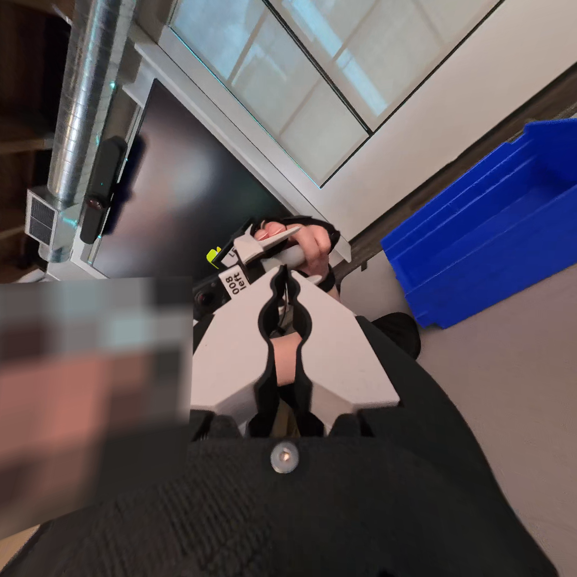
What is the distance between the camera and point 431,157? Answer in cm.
236.2
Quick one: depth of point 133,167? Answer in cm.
149.5
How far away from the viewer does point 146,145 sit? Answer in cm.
140.1
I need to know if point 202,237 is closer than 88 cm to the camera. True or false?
False.
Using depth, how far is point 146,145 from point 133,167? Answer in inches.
7.3
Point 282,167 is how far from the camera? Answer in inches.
106.1
